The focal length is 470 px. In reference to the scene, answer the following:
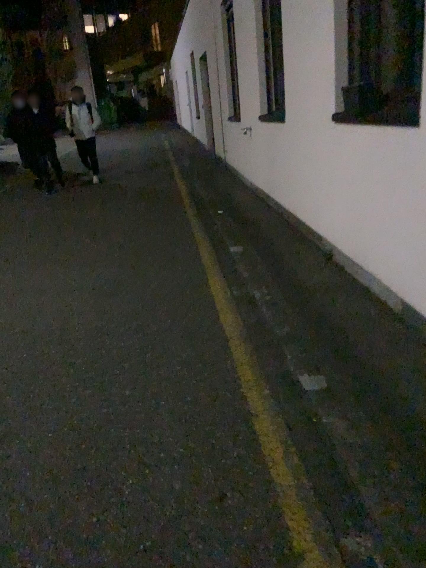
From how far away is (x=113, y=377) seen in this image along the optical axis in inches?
98.7

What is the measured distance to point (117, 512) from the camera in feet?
5.52

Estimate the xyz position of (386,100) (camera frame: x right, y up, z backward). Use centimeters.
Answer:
(106, 108, -286)

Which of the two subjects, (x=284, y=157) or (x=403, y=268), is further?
(x=284, y=157)

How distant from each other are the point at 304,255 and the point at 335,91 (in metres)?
1.29

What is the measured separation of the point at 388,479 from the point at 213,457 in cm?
66

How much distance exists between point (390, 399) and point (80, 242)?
12.1 feet

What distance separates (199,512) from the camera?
165 cm

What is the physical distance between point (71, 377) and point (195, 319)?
901mm

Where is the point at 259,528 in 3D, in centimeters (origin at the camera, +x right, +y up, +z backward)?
(16, -84, -158)

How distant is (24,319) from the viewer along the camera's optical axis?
3.28 metres

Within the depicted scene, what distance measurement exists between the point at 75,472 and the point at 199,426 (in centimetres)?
55

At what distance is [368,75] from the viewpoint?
3189mm

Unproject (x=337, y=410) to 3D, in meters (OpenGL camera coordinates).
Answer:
(0.54, -0.58, -2.05)

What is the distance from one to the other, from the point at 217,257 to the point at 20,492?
2.70m

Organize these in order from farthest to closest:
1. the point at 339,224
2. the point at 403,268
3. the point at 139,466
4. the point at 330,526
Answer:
the point at 339,224
the point at 403,268
the point at 139,466
the point at 330,526

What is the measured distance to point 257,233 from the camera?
466 cm

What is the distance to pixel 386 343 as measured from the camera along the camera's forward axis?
2.47m

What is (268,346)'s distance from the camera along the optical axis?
2676 millimetres

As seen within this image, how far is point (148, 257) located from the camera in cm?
434

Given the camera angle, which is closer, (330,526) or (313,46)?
(330,526)

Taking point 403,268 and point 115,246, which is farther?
point 115,246

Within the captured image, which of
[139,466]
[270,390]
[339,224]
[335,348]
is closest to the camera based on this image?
[139,466]
